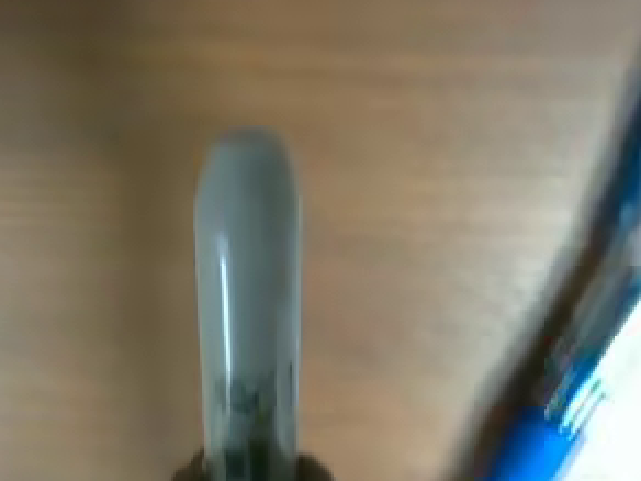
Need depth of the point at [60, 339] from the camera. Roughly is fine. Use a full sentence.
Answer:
The point at [60, 339] lies at roughly 147mm from the camera.
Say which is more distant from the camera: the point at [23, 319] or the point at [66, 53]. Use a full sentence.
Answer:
Ranking the point at [23, 319] and the point at [66, 53] by depth, the farther comes out as the point at [23, 319].
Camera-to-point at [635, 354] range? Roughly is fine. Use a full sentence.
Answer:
Along the camera's viewing axis, the point at [635, 354] is 140mm out.
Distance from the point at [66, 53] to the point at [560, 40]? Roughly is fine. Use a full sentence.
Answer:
Measured point to point, the point at [560, 40] and the point at [66, 53] are 81mm apart.
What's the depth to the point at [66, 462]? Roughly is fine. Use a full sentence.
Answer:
The image puts the point at [66, 462] at a depth of 164mm.
